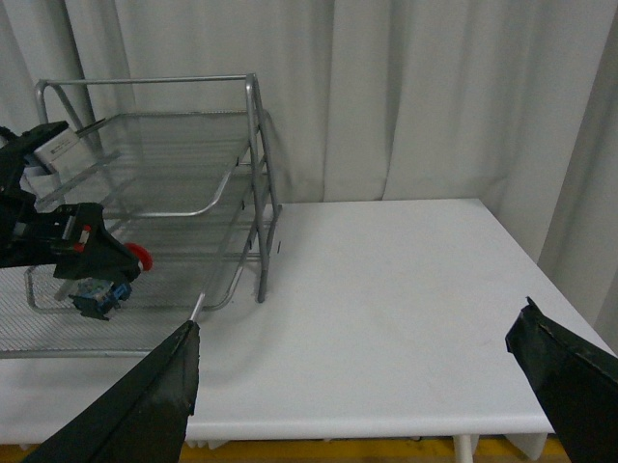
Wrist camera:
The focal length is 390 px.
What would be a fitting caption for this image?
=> Robot gripper at a wire rack
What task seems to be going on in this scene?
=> A robotic gripper seems to be placing a small item on a wire rack or taking it off.
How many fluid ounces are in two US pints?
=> There are 32 US fluid ounces in two US pints.
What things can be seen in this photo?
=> A white table, a metal mesh rack, a black robotic gripper holding a small item, pale curtains, and dark gripper fingers at the bottom edge are in view.
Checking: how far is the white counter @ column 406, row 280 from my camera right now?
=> 53.9 centimeters.
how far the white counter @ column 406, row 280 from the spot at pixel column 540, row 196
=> 31.7 centimeters.
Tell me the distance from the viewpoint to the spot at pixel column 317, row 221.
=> 68.0 centimeters.
